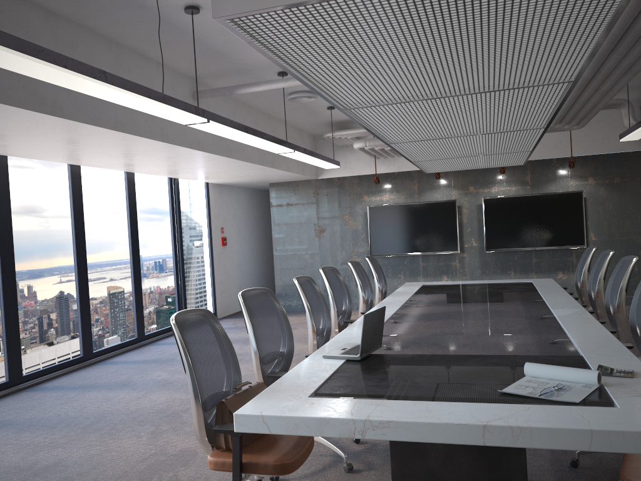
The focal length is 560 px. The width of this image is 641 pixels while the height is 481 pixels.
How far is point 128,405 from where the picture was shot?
17.3ft

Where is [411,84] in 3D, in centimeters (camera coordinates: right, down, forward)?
(49, -84, 300)

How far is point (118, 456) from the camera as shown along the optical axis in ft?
13.3

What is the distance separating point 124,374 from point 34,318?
1.20 meters

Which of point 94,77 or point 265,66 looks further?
point 265,66

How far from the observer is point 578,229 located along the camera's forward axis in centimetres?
925

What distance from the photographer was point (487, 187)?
32.0ft

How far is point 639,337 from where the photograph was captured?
13.4 ft

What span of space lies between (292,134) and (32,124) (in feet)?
17.6

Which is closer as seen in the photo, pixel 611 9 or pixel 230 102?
pixel 611 9

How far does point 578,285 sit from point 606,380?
14.7 ft

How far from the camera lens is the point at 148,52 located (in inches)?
210

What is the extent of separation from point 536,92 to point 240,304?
7.66ft

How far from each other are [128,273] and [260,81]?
352cm

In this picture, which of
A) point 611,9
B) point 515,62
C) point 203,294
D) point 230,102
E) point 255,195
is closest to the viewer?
point 611,9

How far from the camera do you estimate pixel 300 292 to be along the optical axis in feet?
15.1

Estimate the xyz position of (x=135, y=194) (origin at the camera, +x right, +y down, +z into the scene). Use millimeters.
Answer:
(-2780, -691, 8342)

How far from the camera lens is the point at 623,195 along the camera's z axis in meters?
9.15

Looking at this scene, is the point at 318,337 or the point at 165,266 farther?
the point at 165,266

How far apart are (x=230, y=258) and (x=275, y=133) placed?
11.0 ft

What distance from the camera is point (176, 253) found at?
935 cm

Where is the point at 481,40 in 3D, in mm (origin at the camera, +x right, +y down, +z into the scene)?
(678, -842, 2336)

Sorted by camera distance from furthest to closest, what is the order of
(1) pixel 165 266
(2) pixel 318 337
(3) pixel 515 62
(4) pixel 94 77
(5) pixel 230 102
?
(1) pixel 165 266 → (5) pixel 230 102 → (2) pixel 318 337 → (4) pixel 94 77 → (3) pixel 515 62
